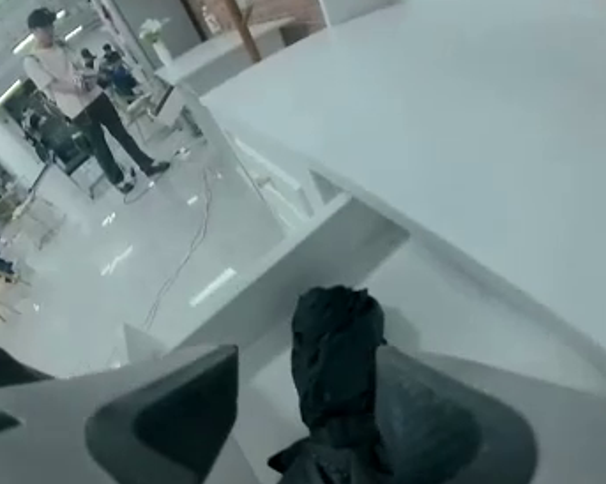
Q: In this photo, does the drawer wall at (297, 255) lie less than 0.3 m from the point the shot was taken from?
A: yes
Q: Is the spot at pixel (363, 191) set back farther from the camera than the spot at pixel (223, 98)?
A: no
Q: Looking at this photo, what's the depth of the spot at pixel (479, 186)? Roughly is fine.
A: 0.16 m
Q: Report the depth value at the spot at pixel (230, 394). Roughly is fine.
A: 0.09 m
Q: Please tell me the depth of the spot at pixel (343, 131) as seen from the camera. Roughly is fine.
A: 0.24 m
Q: Where along the depth axis is the spot at pixel (105, 151), counting from the camera? Roughly is fine.
A: 2.05 m
Q: Compute the norm of the vector from the drawer wall at (297, 255) to the spot at pixel (479, 186). Roughly is fine.
A: 0.16 m
Q: For this image, determine the depth of the spot at pixel (200, 152). Roughly is fine.
A: 2.20 m
